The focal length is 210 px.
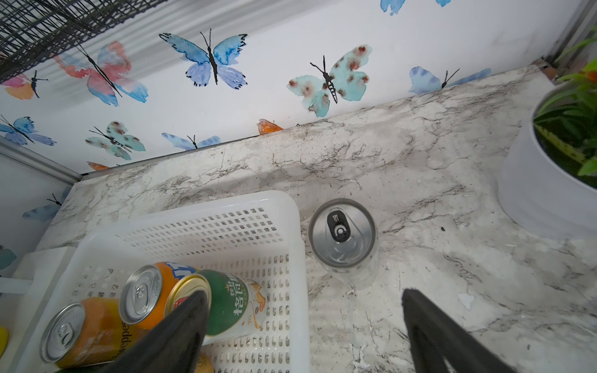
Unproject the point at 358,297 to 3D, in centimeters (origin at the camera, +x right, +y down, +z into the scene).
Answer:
(7.4, 13.3, 26.6)

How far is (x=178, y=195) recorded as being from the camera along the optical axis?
0.451m

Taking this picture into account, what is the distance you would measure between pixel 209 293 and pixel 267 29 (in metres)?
0.346

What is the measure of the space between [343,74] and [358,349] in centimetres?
38.3

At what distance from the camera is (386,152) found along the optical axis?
1.151ft

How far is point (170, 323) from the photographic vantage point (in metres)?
0.077

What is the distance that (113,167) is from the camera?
0.606m

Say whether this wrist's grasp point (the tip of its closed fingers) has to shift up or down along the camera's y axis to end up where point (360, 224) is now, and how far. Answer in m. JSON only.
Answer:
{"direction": "up", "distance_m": 0.022}

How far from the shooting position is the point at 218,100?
0.421 meters

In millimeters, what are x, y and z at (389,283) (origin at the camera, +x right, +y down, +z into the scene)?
(113, 115, 264)

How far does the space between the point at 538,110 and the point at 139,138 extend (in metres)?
0.693

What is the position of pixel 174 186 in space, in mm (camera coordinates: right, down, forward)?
(-280, 2, 467)

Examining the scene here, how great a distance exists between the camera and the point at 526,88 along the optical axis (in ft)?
1.079

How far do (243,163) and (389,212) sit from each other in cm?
29.2

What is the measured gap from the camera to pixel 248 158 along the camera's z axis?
17.34 inches

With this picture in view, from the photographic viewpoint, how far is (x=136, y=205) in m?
0.476

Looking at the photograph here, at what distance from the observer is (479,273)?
0.793 ft

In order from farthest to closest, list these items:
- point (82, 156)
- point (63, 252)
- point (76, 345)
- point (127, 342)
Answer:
point (82, 156) > point (63, 252) > point (127, 342) > point (76, 345)

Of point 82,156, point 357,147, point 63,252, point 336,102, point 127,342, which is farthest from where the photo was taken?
point 82,156

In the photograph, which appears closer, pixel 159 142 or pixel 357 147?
pixel 357 147

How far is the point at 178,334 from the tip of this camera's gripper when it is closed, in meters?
0.050

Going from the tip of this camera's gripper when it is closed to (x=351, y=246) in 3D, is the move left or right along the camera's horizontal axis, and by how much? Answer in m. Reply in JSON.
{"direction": "right", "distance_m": 0.039}

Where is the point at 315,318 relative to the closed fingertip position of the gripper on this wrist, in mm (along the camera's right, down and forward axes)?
(20, 109, 174)

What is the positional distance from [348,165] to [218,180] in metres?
0.267

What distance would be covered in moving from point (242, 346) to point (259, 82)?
394 mm

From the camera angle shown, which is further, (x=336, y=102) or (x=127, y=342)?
(x=336, y=102)

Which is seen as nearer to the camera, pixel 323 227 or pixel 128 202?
pixel 323 227
